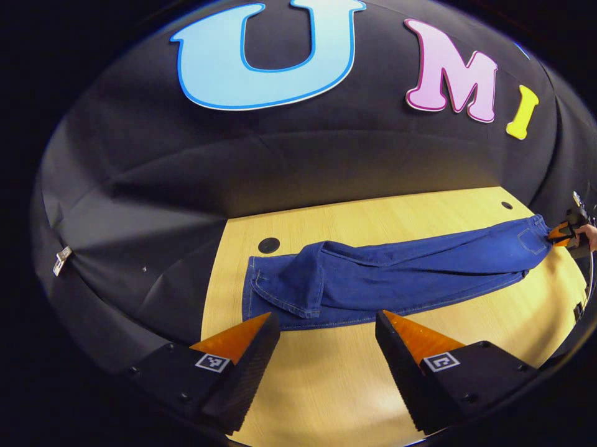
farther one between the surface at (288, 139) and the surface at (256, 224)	The surface at (256, 224).
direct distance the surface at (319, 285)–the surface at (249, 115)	13.4 inches.
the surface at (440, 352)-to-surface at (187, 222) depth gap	16.4 inches.
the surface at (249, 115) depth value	11.5 inches.
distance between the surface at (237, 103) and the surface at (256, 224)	13.8 inches.
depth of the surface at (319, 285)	11.4 inches.
